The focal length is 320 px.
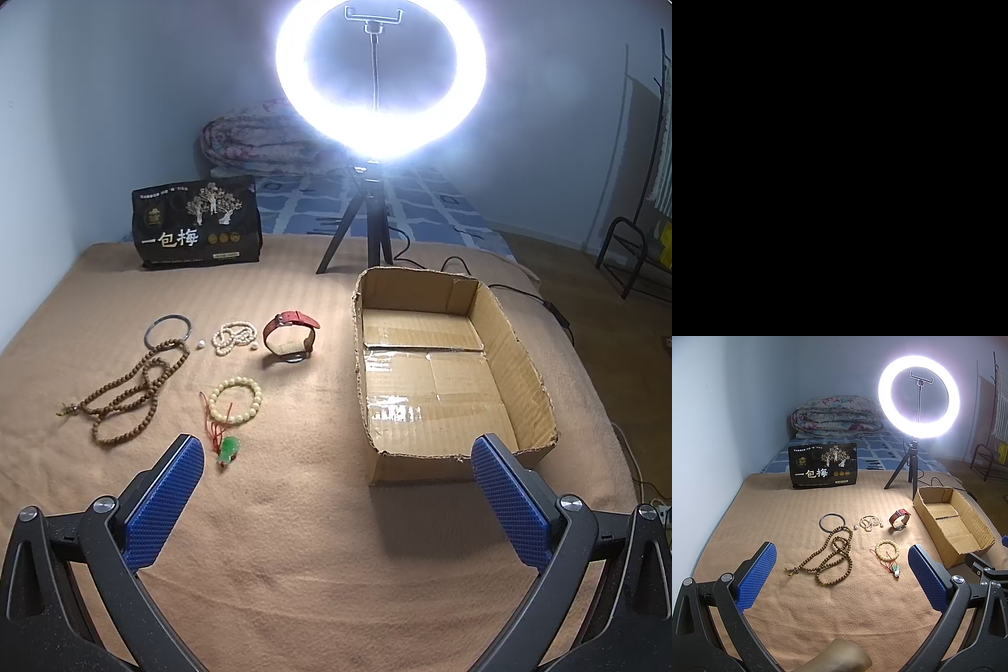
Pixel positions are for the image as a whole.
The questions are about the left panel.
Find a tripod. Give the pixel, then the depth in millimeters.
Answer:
(378, 78), 295 millimeters

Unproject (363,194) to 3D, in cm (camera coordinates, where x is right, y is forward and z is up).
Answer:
(3.7, 41.1, 19.7)

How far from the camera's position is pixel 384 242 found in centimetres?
50.9

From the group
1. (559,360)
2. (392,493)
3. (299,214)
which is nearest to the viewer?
(392,493)

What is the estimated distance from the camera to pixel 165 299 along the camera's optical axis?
451 mm

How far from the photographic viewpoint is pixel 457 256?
1.797 ft

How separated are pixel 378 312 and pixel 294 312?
128 millimetres

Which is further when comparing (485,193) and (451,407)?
(485,193)

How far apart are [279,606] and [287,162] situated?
3.981ft

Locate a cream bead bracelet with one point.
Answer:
(236, 398)

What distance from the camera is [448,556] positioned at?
20.1 cm

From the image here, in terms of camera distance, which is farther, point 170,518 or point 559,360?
point 559,360

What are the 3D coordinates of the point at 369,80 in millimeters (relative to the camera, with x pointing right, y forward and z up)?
(41, 301, 320)

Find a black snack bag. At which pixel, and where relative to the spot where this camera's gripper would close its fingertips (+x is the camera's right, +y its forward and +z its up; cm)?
(198,223), offset (-23.9, 35.8, 23.4)

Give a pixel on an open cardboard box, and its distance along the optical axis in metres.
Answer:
[448,372], 0.346 metres

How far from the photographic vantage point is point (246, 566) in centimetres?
19.3

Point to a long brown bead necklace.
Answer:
(132, 388)

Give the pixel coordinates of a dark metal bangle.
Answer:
(167, 331)

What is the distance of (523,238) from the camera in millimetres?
1593

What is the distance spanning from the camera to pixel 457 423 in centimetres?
29.0

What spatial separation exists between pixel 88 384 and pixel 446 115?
1.831ft

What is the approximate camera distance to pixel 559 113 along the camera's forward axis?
1.086 m

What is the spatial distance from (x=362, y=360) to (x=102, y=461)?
0.943 feet
